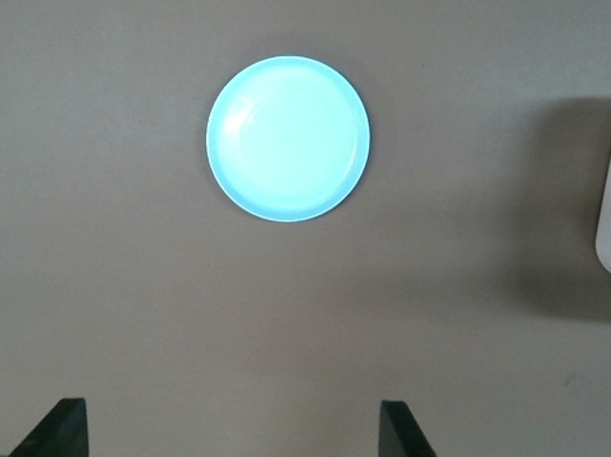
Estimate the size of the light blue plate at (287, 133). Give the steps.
Actual span ≈ 18.4 cm
Edge pixels: (288, 56), (288, 220)
Span in pixels = 220 - 56 = 164 px
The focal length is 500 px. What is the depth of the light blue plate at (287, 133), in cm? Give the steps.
Distance from the camera = focal length × actual span / span in pixels = 500 × 18.4 / 164 = 56.1 cm
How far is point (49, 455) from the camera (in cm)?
12.4
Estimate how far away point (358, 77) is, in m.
0.56
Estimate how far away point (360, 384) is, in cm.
62.8
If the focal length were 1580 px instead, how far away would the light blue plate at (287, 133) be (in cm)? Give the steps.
Distance from the camera = focal length × actual span / span in pixels = 1580 × 18.4 / 164 = 177.3 cm
